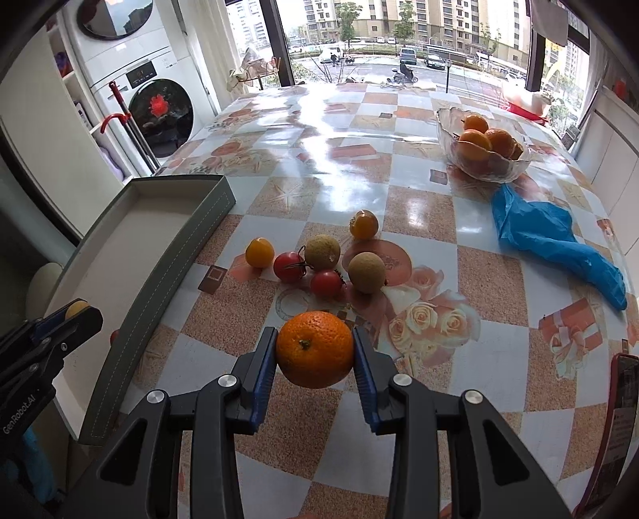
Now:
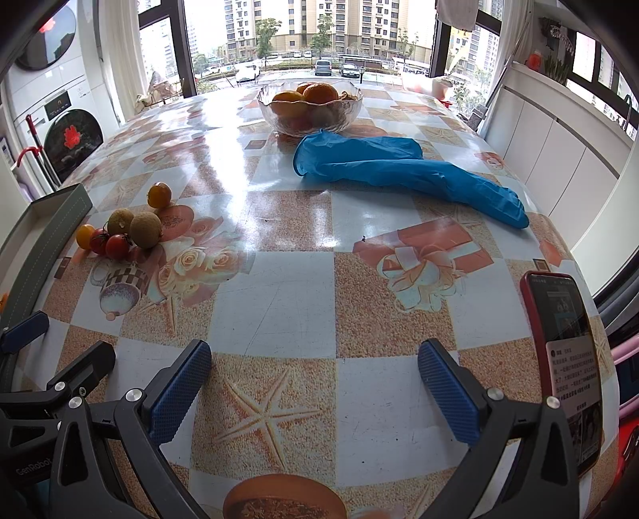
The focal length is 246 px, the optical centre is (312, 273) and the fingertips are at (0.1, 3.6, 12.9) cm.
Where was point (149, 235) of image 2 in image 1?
[377, 281]
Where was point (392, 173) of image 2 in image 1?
[562, 255]
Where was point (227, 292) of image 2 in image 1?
[462, 357]
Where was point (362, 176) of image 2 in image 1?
[542, 252]
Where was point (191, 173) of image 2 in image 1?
[383, 198]
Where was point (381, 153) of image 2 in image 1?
[550, 225]
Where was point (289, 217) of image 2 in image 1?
[497, 285]
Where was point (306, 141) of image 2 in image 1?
[508, 207]
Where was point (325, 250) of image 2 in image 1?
[524, 325]
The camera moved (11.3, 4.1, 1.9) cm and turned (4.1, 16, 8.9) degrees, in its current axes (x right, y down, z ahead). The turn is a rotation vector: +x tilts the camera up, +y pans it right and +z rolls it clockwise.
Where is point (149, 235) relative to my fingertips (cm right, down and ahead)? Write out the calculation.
Same point in image 1: (377, 281)
Lens distortion: too large to triangulate
Depth ≈ 14.3 cm
Right of the camera ≈ -11.4 cm
Down from the camera ≈ -2.7 cm
Offset = (right, down, depth) - fingertips = (-11.4, -2.7, 14.3) - (0.1, 3.6, 12.9) = (-11.5, -6.3, 1.4) cm
Between the fingers? no
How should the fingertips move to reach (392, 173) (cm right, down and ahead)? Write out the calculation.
Same point in image 1: (562, 255)
Lens distortion: too large to triangulate
Depth ≈ 17.1 cm
Right of the camera ≈ 6.1 cm
Down from the camera ≈ -7.7 cm
Offset = (right, down, depth) - fingertips = (6.1, -7.7, 17.1) - (0.1, 3.6, 12.9) = (6.0, -11.3, 4.2) cm
Between the fingers? no
